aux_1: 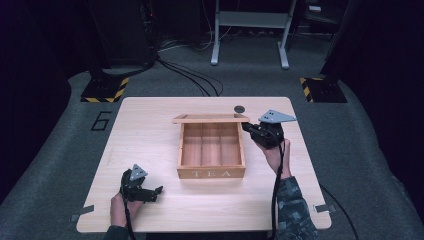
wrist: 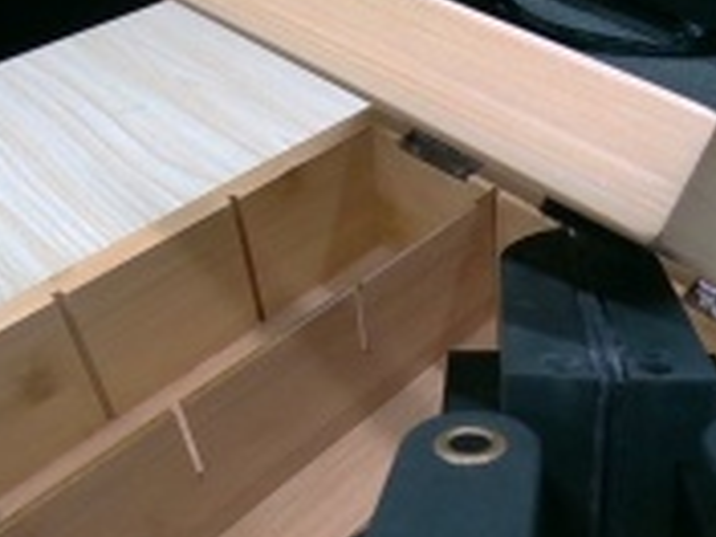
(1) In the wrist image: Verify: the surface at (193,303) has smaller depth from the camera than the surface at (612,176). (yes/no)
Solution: no
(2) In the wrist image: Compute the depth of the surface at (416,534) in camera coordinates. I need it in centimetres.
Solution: 6.1 cm
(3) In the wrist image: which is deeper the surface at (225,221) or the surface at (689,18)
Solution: the surface at (689,18)
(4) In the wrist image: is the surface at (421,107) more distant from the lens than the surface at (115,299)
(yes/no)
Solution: no
